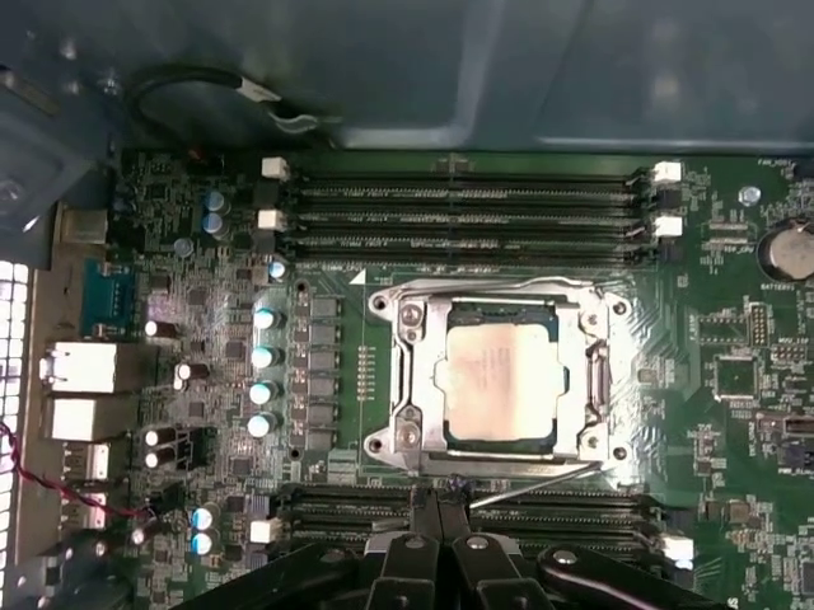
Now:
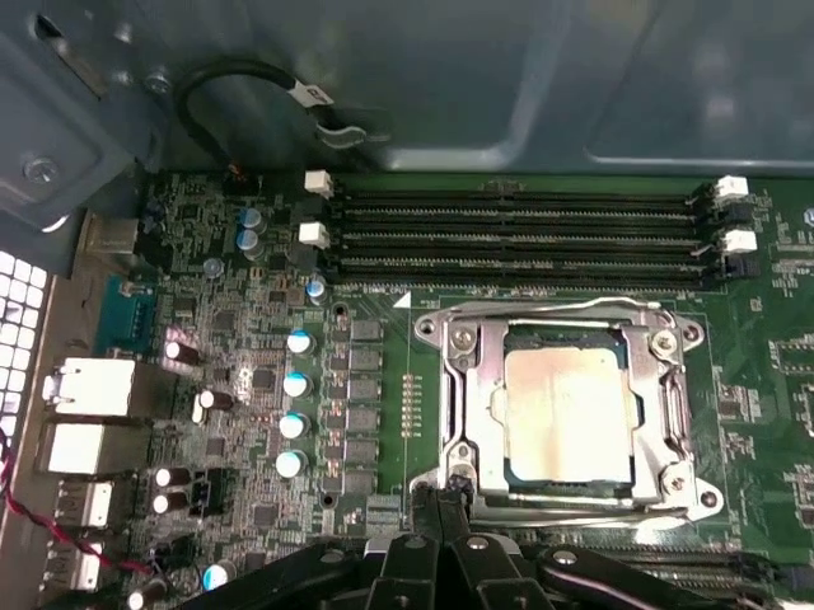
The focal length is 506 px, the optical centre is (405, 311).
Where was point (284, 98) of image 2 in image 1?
[233, 94]
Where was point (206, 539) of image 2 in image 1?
[194, 485]
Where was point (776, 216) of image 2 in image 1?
[712, 195]
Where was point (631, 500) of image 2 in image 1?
[552, 455]
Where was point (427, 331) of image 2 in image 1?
[380, 306]
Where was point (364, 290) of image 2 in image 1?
[323, 267]
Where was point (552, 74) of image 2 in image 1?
[487, 75]
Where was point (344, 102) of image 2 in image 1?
[293, 90]
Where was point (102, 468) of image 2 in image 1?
[97, 435]
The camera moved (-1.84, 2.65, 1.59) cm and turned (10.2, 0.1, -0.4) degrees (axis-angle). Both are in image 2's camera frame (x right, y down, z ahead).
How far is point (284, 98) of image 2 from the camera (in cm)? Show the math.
In image 1: (233, 94)
Lens distortion: small
With the camera's turn undone = (233, 94) rotated by (-10.2, -0.1, 0.4) degrees = (243, 193)
Parallax in y = 193 - 98 = 95 px
Pixels from centre = 193 - 311 = -118 px
Depth = (focal length × move down - pixels from centre × move ahead) / parallax = (506 × 2.65 - (-118) × 1.59) / 95 = (1340.9 - (-187.62)) / 95 = 1528.52 / 95 = 16.1 cm
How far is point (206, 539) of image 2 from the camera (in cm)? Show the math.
In image 1: (194, 485)
Lens distortion: small
With the camera's turn undone = (194, 485) rotated by (-10.2, -0.1, 0.4) degrees = (174, 592)
Parallax in y = 592 - 539 = 53 px
Pixels from centre = 592 - 311 = 281 px
Depth = (focal length × move down - pixels from centre × move ahead) / parallax = (506 × 2.65 - 281 × 1.59) / 53 = (1340.9 - 446.79) / 53 = 894.11 / 53 = 16.9 cm
